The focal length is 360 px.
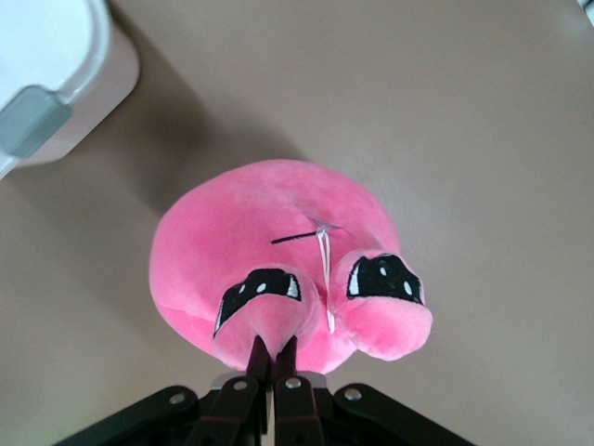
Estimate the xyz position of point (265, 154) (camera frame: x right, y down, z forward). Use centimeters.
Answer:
(-4.2, -8.8, 45.5)

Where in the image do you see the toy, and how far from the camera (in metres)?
[269,242], 0.239 metres

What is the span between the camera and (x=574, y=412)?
538mm

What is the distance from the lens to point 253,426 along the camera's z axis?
0.368ft

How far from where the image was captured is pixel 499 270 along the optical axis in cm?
49.0

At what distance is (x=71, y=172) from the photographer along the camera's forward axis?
1.499ft

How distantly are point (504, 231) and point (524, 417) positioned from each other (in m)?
0.298

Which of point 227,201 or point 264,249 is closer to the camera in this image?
point 264,249

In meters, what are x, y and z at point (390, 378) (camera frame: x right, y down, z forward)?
(0.134, 0.226, 0.525)

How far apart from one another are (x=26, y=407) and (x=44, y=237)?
26.8 centimetres

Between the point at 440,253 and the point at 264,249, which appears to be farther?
the point at 440,253

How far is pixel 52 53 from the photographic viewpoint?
29.4 cm

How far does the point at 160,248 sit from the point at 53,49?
0.192 m

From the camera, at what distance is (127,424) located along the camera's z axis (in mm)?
97

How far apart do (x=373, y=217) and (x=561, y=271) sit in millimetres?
396

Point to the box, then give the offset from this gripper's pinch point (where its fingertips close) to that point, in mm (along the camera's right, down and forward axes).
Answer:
(65, 65), offset (-184, -192, 133)

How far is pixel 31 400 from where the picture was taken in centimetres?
52.7

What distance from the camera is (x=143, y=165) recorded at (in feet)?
1.497

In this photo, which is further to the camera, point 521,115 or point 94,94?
point 521,115
